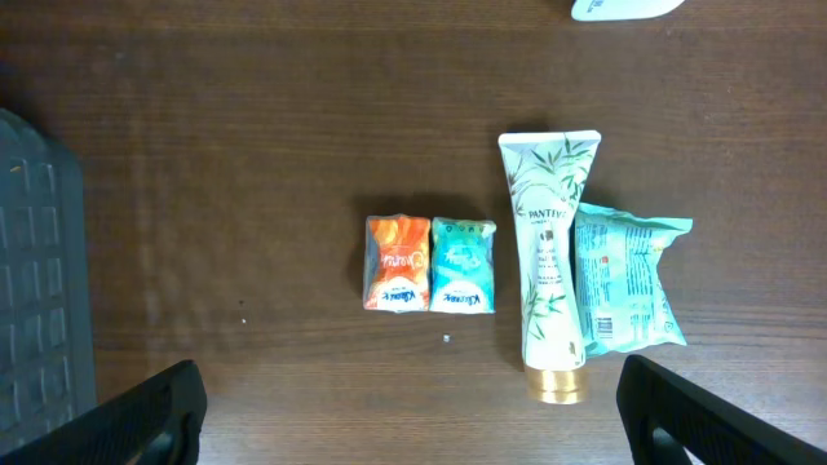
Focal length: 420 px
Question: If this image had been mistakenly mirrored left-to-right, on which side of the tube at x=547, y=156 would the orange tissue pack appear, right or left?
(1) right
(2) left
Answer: (1) right

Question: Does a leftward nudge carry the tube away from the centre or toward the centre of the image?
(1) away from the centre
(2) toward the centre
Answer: (2) toward the centre

